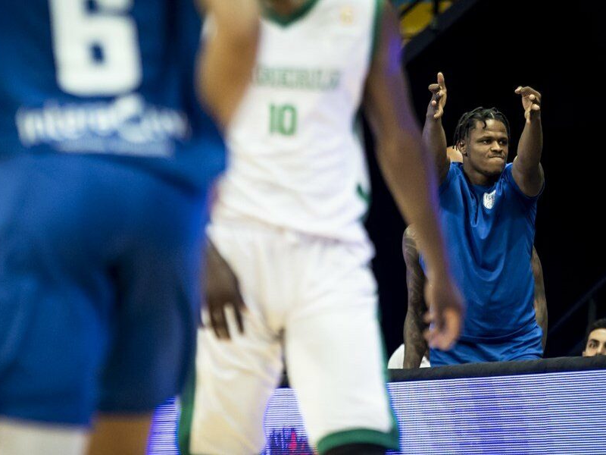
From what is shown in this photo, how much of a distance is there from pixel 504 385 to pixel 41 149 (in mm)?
5875

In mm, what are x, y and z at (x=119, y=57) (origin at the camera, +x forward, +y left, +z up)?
(3553, 265, 245)

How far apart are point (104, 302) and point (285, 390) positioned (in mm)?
6310

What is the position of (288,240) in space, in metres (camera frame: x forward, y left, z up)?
(6.38, 0.04, -0.03)

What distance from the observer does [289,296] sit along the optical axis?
6.38m

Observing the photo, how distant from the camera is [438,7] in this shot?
19446 mm

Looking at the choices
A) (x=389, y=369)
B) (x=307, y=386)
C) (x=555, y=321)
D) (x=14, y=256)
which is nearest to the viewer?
(x=14, y=256)

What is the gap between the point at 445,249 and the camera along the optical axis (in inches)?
250

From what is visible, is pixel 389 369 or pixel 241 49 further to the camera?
pixel 389 369

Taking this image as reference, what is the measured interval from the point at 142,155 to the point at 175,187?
94 millimetres

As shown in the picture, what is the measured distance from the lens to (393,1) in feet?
71.5

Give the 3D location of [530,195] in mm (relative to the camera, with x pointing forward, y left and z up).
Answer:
(10968, -1013, 143)

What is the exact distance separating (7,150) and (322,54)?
9.81 feet

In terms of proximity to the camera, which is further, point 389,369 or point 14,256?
point 389,369

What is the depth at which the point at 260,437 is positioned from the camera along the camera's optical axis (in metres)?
6.66

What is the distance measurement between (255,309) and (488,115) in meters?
5.20

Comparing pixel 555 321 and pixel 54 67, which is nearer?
pixel 54 67

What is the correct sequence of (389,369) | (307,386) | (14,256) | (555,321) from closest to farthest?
(14,256) → (307,386) → (389,369) → (555,321)

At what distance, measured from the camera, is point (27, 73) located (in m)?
3.56

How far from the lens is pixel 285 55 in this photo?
256 inches

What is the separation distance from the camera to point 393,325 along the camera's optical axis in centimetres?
1886

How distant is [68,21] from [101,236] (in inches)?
13.3

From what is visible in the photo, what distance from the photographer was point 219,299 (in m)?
6.22
